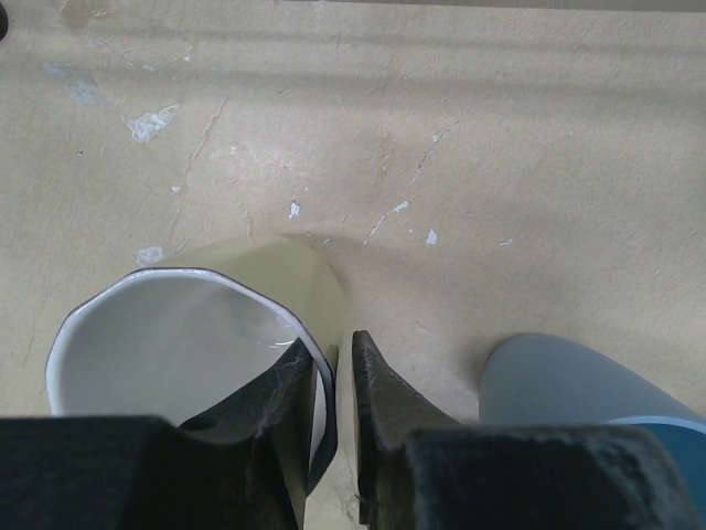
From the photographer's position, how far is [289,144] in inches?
8.45

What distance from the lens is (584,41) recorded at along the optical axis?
0.194 metres

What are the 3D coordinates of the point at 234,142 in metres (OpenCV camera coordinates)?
(-0.063, -0.064, 0.217)

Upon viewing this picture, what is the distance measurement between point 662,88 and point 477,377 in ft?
0.535

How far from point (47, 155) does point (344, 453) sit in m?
0.230

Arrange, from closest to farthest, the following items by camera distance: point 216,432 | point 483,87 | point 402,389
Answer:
point 216,432, point 402,389, point 483,87

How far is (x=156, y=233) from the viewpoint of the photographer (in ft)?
0.754

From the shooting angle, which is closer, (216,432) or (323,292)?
(216,432)

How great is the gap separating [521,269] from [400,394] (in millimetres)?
148

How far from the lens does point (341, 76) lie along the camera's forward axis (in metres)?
0.206

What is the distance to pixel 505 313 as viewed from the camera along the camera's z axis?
0.724ft

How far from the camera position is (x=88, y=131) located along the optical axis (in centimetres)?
22.3

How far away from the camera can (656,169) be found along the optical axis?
0.201 m

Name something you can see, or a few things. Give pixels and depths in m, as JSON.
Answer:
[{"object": "cream cup", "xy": [166, 342], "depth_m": 0.155}]

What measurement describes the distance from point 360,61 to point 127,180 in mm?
136

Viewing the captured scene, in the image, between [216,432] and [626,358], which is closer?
[216,432]

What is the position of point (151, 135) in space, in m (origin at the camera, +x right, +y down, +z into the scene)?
(-0.107, -0.069, 0.220)

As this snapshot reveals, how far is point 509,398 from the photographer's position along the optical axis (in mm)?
167
